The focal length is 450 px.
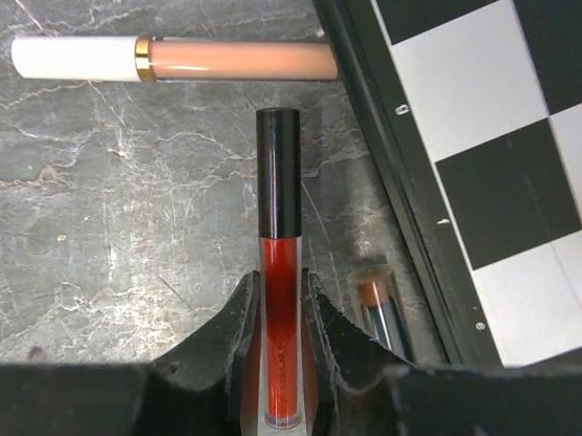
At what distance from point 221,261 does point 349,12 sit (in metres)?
0.090

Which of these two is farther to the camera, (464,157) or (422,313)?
(422,313)

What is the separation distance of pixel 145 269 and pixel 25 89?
0.242 ft

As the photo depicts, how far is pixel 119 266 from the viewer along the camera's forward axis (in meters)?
0.162

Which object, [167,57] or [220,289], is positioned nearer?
[167,57]

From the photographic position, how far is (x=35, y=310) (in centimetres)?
16.5

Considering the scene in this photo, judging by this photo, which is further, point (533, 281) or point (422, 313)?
point (422, 313)

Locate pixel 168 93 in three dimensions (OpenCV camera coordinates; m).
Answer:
(-0.041, -0.042, 0.154)

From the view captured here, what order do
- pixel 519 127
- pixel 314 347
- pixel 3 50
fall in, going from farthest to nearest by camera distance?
pixel 3 50 → pixel 519 127 → pixel 314 347

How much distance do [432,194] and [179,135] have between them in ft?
0.280

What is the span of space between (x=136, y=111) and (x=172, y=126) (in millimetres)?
13

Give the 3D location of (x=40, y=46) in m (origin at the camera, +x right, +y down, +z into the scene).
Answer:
(-0.078, -0.054, 0.142)

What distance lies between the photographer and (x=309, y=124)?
15.4 cm

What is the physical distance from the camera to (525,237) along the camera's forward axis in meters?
0.136

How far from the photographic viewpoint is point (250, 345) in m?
0.089

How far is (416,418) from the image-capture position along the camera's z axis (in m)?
0.032

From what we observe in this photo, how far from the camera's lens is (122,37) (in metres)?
0.143

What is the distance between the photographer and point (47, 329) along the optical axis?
16.6cm

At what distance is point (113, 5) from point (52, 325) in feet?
0.377

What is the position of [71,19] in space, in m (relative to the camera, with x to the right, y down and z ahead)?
(-0.073, -0.066, 0.151)

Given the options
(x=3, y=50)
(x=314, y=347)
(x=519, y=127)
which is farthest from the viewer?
(x=3, y=50)

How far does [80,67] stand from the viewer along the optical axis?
14.3cm

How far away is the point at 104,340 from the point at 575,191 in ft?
0.542
